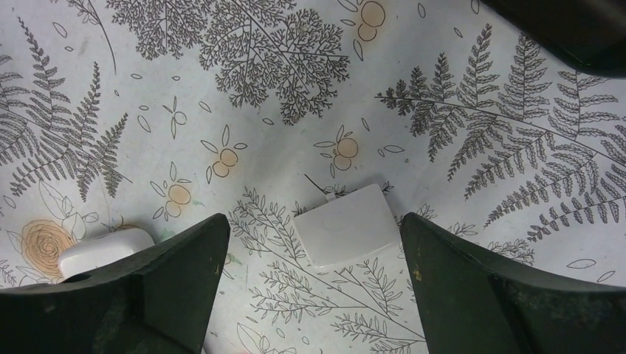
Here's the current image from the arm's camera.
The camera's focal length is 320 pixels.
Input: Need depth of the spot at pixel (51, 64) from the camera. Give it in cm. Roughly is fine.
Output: 16
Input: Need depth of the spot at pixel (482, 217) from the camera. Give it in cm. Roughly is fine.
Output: 16
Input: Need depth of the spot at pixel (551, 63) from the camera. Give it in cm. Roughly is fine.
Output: 14
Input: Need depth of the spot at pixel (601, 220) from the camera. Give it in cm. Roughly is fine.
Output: 15
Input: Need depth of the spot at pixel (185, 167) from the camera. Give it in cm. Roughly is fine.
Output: 17
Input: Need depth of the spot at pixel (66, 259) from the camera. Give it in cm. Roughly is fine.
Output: 17
